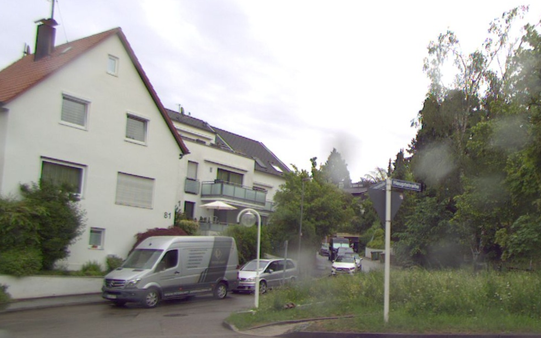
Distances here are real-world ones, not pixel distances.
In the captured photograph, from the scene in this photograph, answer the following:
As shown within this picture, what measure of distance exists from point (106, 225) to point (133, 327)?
14.7 metres

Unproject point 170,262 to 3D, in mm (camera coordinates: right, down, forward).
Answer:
(-3797, 3490, 21309)

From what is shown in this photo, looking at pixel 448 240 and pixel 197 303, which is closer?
pixel 197 303

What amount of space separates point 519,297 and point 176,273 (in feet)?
48.8

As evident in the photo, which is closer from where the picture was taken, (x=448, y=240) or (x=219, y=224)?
(x=448, y=240)

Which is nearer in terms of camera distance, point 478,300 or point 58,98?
point 478,300

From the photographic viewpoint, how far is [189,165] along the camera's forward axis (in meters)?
40.7

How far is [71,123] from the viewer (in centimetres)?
2528

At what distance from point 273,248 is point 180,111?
59.3ft

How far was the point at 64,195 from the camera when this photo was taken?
23.3m

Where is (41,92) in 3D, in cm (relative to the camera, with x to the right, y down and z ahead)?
(-920, -290, 2441)

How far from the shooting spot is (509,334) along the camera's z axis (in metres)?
7.58

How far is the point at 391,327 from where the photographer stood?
861 cm

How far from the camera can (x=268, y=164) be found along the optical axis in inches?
2095

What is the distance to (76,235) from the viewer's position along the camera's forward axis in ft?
82.2

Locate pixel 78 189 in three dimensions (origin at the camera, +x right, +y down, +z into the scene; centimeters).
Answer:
(-830, 94, 2540)

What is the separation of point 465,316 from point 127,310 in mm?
12112

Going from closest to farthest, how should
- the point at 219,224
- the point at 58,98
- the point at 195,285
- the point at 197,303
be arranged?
the point at 197,303 < the point at 195,285 < the point at 58,98 < the point at 219,224

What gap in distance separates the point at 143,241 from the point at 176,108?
29.5 m

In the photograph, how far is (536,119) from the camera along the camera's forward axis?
38.0 ft

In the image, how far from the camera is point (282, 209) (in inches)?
1496

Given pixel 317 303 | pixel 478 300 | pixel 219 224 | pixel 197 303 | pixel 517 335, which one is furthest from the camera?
pixel 219 224

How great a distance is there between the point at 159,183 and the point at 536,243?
21.0m
